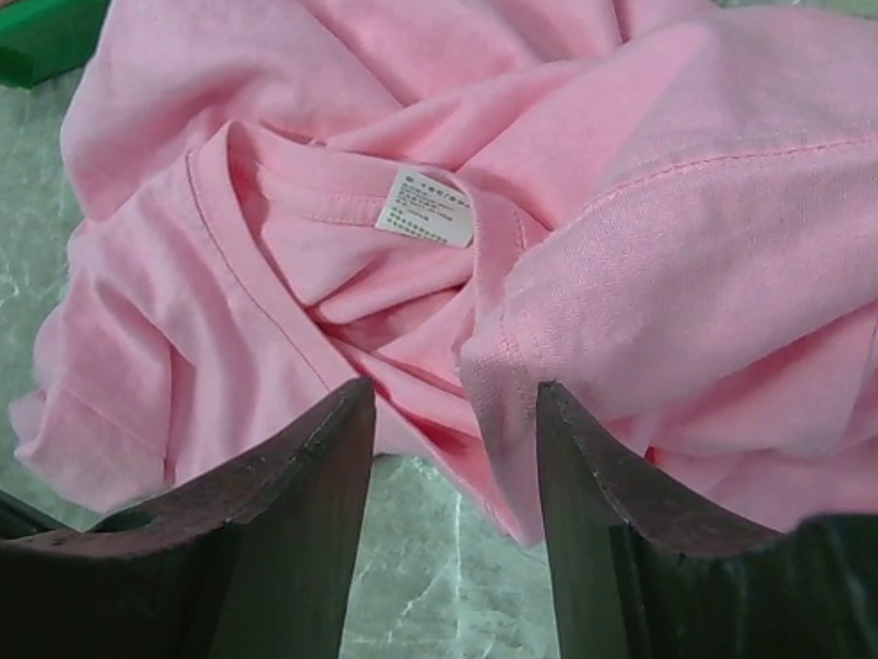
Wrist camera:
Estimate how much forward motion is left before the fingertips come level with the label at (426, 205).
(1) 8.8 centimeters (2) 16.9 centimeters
1
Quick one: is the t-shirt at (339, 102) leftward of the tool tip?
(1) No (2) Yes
2
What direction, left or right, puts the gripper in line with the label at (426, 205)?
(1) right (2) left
2
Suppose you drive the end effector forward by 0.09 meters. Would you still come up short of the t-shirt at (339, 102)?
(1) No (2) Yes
2
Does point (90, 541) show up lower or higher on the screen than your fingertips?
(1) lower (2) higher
1
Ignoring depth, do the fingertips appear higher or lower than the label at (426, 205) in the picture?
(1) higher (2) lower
2
